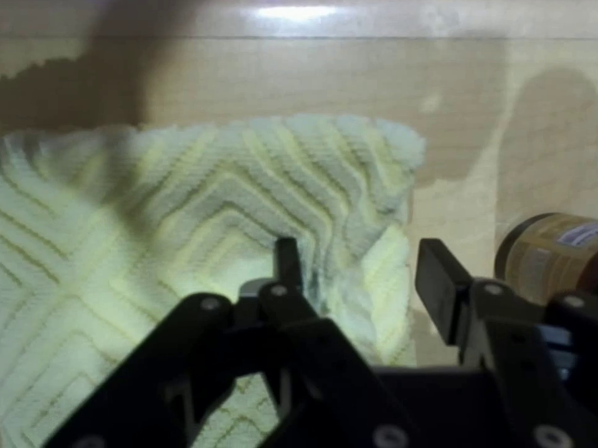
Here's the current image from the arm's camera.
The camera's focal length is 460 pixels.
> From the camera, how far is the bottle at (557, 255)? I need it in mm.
165
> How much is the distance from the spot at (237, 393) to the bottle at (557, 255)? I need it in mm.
124
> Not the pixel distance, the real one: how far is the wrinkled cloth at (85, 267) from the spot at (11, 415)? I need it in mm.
63
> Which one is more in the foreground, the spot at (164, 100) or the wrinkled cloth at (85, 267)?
wrinkled cloth at (85, 267)
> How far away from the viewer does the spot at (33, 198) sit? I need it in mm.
148
